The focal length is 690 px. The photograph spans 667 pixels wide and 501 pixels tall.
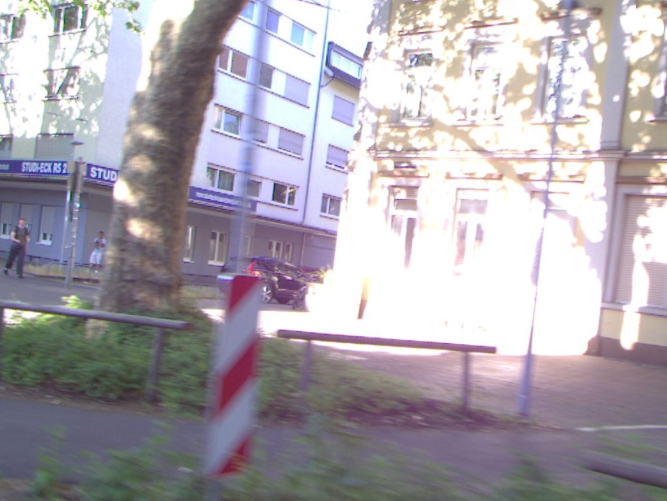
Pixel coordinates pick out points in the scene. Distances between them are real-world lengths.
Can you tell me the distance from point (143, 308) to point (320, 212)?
104 feet

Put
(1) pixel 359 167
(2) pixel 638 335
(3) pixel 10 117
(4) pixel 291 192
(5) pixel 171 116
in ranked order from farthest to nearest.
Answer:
1. (4) pixel 291 192
2. (3) pixel 10 117
3. (1) pixel 359 167
4. (2) pixel 638 335
5. (5) pixel 171 116

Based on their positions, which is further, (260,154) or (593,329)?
(260,154)

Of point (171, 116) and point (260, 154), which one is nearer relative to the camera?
point (171, 116)

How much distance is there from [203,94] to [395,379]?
169 inches

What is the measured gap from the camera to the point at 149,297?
30.2 feet

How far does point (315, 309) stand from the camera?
21223 millimetres

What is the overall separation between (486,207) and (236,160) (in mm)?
18069

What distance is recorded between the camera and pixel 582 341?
1571cm

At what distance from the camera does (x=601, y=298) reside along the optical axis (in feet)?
51.3

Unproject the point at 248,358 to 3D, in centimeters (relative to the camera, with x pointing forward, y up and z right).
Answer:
(358, -53, -42)

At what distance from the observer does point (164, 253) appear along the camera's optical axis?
9.23 metres

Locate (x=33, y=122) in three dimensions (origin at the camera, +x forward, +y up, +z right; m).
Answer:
(33.67, 5.43, -13.23)

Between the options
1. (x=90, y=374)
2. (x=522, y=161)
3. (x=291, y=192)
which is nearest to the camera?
(x=90, y=374)

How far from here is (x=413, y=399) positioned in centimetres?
697

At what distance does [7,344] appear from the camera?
7.70m

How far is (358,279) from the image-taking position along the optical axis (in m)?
20.0

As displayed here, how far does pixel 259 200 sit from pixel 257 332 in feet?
111

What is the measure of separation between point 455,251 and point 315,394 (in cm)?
1229

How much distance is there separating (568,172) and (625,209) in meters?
1.70

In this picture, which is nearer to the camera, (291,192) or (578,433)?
(578,433)

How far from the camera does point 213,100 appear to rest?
9697mm

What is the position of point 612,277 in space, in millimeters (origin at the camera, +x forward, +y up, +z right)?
(15610, -593, 6638)
